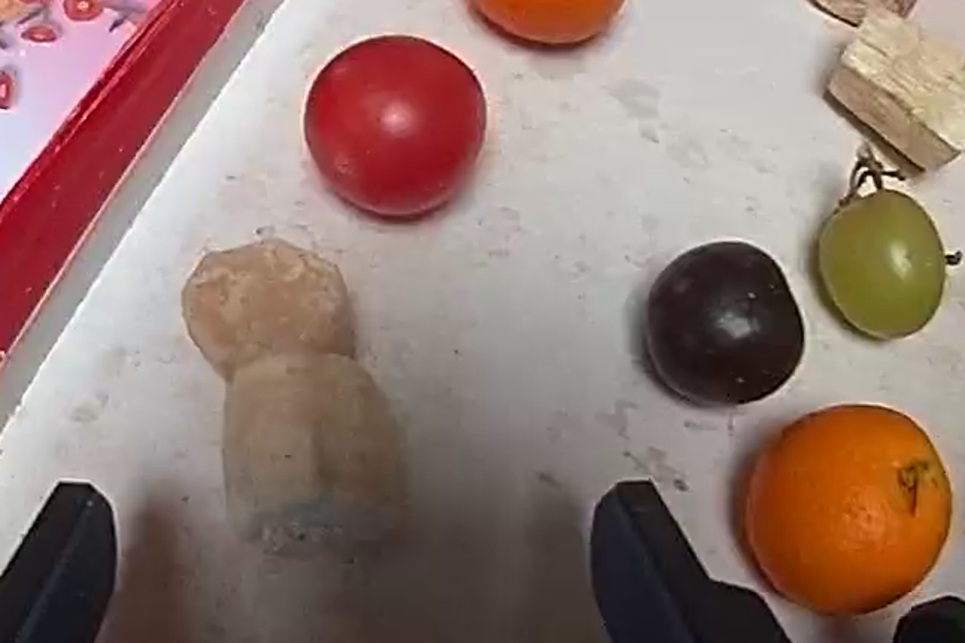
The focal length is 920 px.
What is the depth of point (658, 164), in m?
0.175
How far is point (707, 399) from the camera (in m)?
0.142
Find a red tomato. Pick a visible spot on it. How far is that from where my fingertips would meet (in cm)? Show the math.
Where the fingertips would meet: at (347, 498), depth ≈ 13.1 cm
Red tomato: at (391, 111), depth ≈ 14.7 cm
Forward = object depth - fingertip depth = 14.7 - 13.1 = 1.6 cm
Right of the fingertips ≈ 0.7 cm
Down from the fingertips ≈ -5.9 cm
Total distance = √(forward² + right² + down²) = √(1.6² + 0.7² + (-5.9)²) = 6.2 cm
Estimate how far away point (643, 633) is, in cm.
9.1
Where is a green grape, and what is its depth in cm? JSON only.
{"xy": [880, 245], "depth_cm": 14.5}
